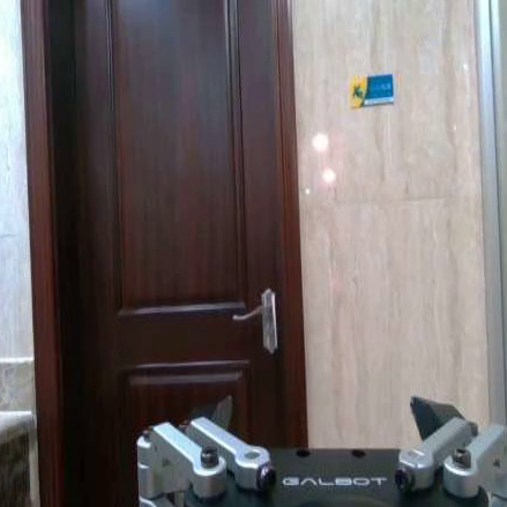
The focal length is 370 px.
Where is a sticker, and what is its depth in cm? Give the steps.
Position in the image: (370, 91)
Edges: (351, 93), (393, 88)
Apparent span = √((393 - 351)² + (93 - 88)²) = 42 px
Actual span ≈ 11.9 cm
Distance = focal length × actual span / apparent span = 370 × 11.9 / 42 = 104.8 cm
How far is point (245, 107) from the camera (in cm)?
117.5
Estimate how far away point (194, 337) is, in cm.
117.8
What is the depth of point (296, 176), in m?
1.043
